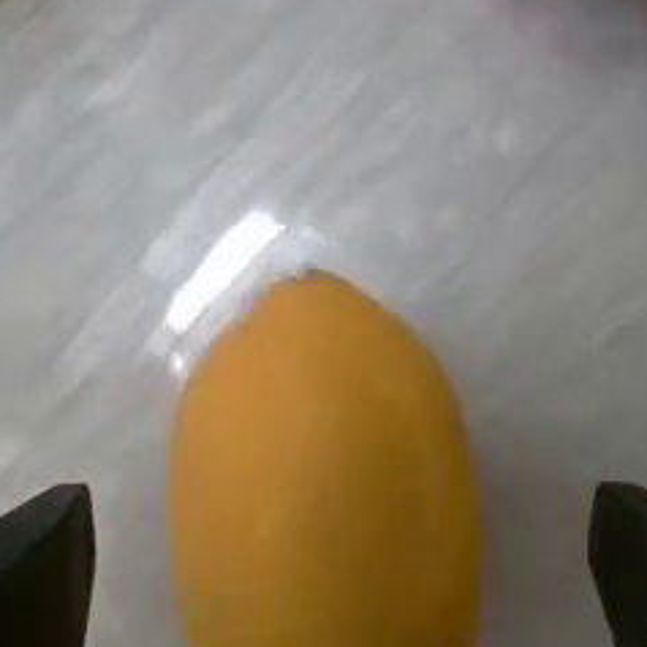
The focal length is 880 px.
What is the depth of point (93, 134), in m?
0.187
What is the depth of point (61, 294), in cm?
18.6
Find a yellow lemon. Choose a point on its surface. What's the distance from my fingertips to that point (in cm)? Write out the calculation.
Where the fingertips would meet: at (343, 530), depth ≈ 11.0 cm
Yellow lemon: at (322, 477), depth ≈ 12.5 cm
Ahead = object depth − fingertip depth = 12.5 − 11.0 = 1.5 cm
Right of the fingertips ≈ -0.2 cm
Down from the fingertips ≈ -0.5 cm
Straight-line distance = √(ahead² + right² + down²) = √(1.5² + (-0.2)² + (-0.5)²) = 1.6 cm
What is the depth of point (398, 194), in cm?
18.1
